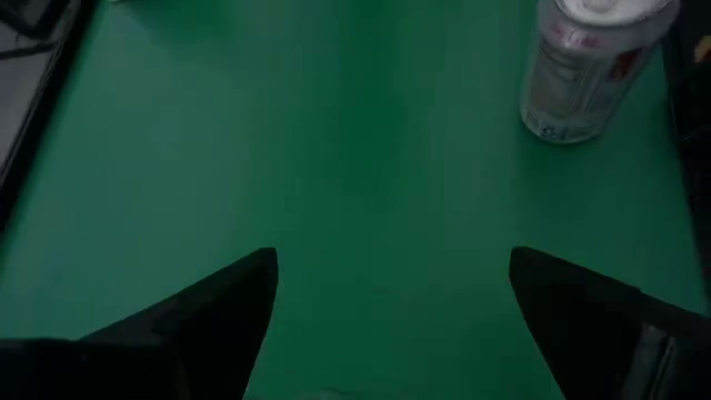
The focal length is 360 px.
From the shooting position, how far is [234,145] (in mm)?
389

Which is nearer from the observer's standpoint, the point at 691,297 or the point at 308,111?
the point at 691,297

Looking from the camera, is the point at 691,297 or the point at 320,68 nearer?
the point at 691,297

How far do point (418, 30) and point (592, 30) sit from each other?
0.209m

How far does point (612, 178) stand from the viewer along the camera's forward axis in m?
0.268

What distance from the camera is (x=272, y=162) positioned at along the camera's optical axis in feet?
1.203

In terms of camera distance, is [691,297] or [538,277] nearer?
[538,277]

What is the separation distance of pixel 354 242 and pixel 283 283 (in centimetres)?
7.4

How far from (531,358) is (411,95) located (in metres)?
0.242

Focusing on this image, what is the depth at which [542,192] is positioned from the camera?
0.918 feet

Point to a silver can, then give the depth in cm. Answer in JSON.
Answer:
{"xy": [578, 67], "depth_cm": 20.1}

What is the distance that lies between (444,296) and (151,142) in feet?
1.244

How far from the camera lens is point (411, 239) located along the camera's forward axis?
0.982 ft

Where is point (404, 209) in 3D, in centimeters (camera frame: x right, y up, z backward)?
(4.0, -0.5, -30.9)

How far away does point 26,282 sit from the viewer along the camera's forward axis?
16.39 inches

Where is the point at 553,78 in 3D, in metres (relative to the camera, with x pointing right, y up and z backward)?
(0.119, 0.076, -0.217)

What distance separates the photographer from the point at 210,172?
0.388 m

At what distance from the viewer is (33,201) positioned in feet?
1.506
